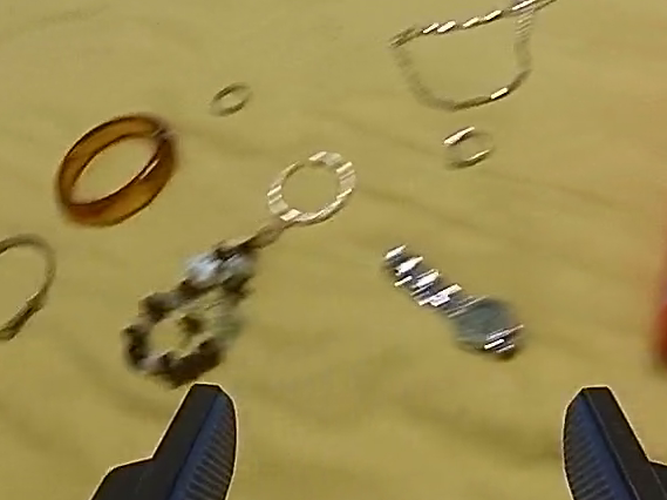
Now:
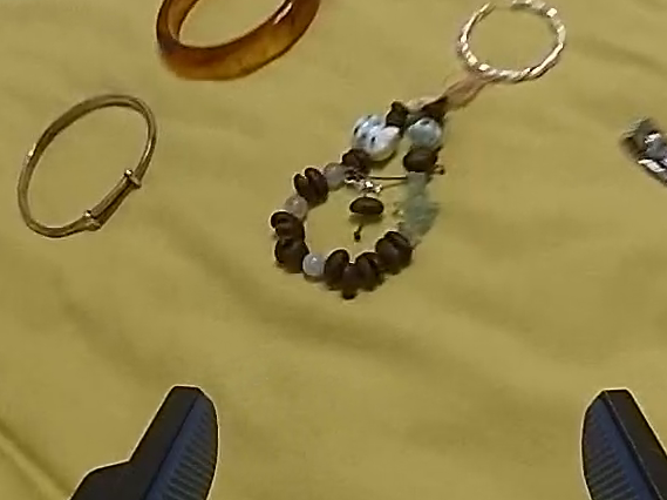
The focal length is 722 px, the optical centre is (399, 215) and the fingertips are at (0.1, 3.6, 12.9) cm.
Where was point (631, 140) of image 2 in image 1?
[389, 265]
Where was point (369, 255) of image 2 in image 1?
[190, 356]
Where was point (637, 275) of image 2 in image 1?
[383, 367]
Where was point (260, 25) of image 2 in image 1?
[130, 182]
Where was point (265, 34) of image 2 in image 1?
[133, 190]
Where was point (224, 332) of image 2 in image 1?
[93, 413]
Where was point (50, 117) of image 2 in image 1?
out of view
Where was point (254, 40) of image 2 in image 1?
[125, 195]
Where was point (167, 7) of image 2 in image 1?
[64, 168]
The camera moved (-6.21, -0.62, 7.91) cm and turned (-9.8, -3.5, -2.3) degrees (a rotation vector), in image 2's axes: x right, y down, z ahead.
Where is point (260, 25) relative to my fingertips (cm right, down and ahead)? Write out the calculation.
Same point in image 1: (130, 182)
Lens distortion: too large to triangulate
Estimated depth: about 28.0 cm
Right of the camera: about -5.6 cm
Down from the camera: about -7.7 cm
Offset = (right, down, depth) - fingertips = (-5.6, -7.7, 28.0) - (0.1, 3.6, 12.9) = (-5.7, -11.3, 15.1) cm
If I closed now, would that point be between the fingertips? no
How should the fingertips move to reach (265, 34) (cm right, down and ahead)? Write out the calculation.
Same point in image 1: (133, 190)
Lens distortion: too large to triangulate
Estimated depth: about 28.1 cm
Right of the camera: about -5.4 cm
Down from the camera: about -7.3 cm
Offset = (right, down, depth) - fingertips = (-5.4, -7.3, 28.1) - (0.1, 3.6, 12.9) = (-5.5, -10.9, 15.2) cm
If I closed now, would that point be between the fingertips? no
